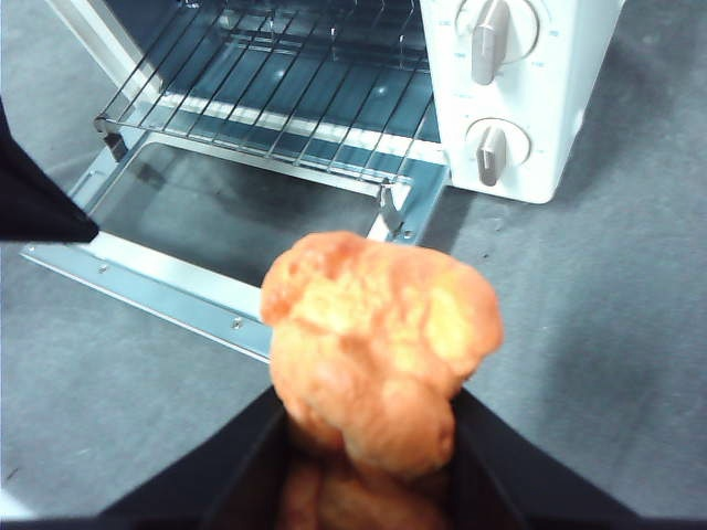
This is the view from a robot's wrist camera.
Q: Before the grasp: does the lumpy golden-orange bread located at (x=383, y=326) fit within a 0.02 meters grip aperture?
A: nope
